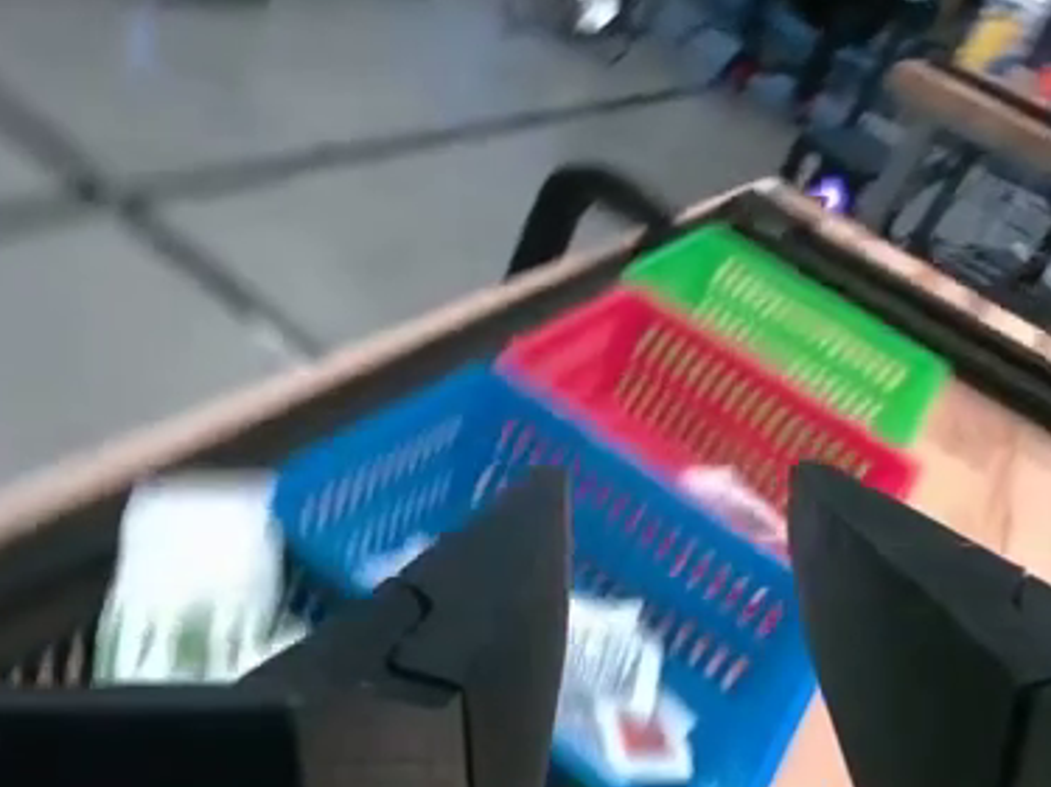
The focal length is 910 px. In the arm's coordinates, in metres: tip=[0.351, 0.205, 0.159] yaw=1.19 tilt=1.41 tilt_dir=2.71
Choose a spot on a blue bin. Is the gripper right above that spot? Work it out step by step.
Blue bin: at (402, 477)
Where the gripper would land: below the image
Offset right in the image ≈ -0.037 m
Offset up in the image ≈ 0.157 m
Image right, in the arm's axes = (cos(yaw), sin(yaw)) = (cos(1.19), sin(1.19)) = (0.372, 0.928)
Image up, in the arm's axes = (-sin(yaw), cos(yaw)) = (-0.928, 0.372)
Move = offset right × image right + offset up × image up = -0.037 × (0.372, 0.928) + 0.157 × (-0.928, 0.372) = (-0.159, 0.024) m
Target = tip + move = (0.351, 0.205) + (-0.159, 0.024) = (0.192, 0.229) m
Distance to move = √((-0.159)² + 0.024²) = 0.161 m
Lined up (within 0.02 m)? 0.161 ≥ 0.02, so no
